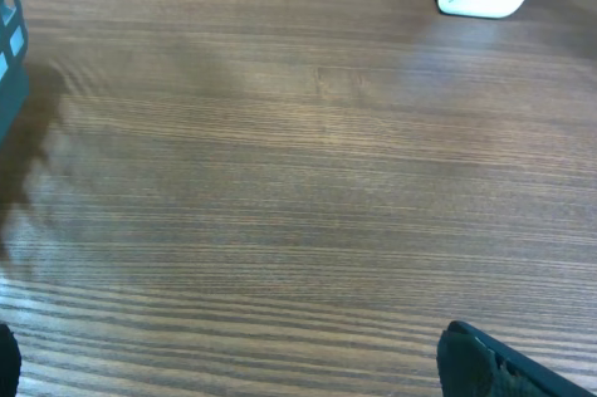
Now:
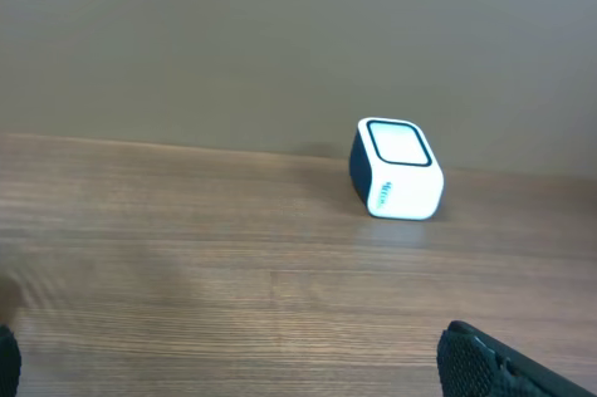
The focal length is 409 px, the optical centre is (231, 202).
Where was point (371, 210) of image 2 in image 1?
[441, 5]
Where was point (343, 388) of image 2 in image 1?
[383, 177]
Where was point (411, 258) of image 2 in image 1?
[477, 59]
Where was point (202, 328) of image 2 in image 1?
[245, 118]
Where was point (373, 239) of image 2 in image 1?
[438, 38]
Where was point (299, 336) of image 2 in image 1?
[343, 129]
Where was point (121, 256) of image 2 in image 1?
[160, 48]
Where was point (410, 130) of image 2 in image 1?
out of view
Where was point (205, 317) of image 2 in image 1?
[247, 108]
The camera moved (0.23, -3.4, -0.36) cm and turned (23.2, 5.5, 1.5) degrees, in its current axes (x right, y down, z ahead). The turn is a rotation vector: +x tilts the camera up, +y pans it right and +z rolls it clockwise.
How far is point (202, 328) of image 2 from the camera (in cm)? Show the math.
In image 1: (245, 118)
Lens distortion: small
Corrected for the turn = (245, 118) rotated by (-23.2, -5.5, -1.5) degrees = (205, 286)
Disparity in y = 286 - 328 = -42 px
Pixels from centre = 286 - 202 = 84 px
Depth = (focal length × move down - pixels from centre × move ahead) / disparity = (409 × (-3.4) - 84 × (-0.36)) / (-42) = (-1390.6 - (-30.24)) / (-42) = -1360.36 / (-42) = 32.4 cm
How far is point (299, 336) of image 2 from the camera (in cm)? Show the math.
In image 1: (343, 129)
Lens distortion: small
Corrected for the turn = (343, 129) rotated by (-23.2, -5.5, -1.5) degrees = (302, 295)
Disparity in y = 295 - 336 = -41 px
Pixels from centre = 295 - 202 = 93 px
Depth = (focal length × move down - pixels from centre × move ahead) / disparity = (409 × (-3.4) - 93 × (-0.36)) / (-41) = (-1390.6 - (-33.48)) / (-41) = -1357.12 / (-41) = 33.1 cm
